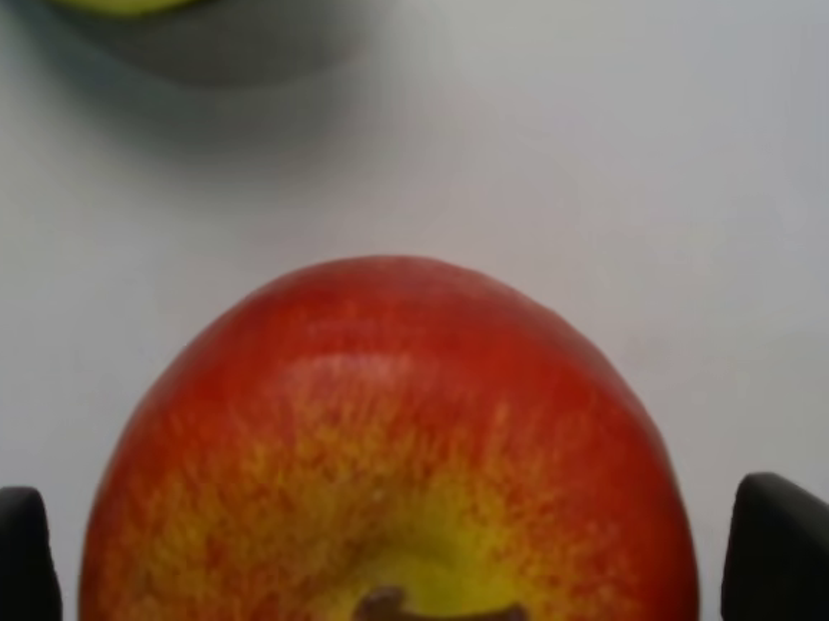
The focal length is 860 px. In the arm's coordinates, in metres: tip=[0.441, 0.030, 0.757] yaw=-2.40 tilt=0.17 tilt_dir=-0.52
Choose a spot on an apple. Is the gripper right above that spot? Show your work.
Apple: pixel (385, 435)
Where the gripper would land: (399, 504)
Offset right in the picture ≈ -0.001 m
Offset up in the picture ≈ 0.020 m
Picture right, in the arm's axes = (cos(yaw), sin(yaw)) = (cos(-2.40), sin(-2.40)) = (-0.737, -0.675)
Picture up, in the arm's axes = (-sin(yaw), cos(yaw)) = (0.675, -0.737)
Move = offset right × picture right + offset up × picture up = -0.001 × (-0.737, -0.675) + 0.020 × (0.675, -0.737) = (0.014, -0.014) m
Target = tip + move = (0.441, 0.030) + (0.014, -0.014) = (0.455, 0.016) m
Distance to move = √(0.014² + (-0.014)²) = 0.01980 m
Lined up (within 0.02 m)? 0.01980 < 0.02, so yes
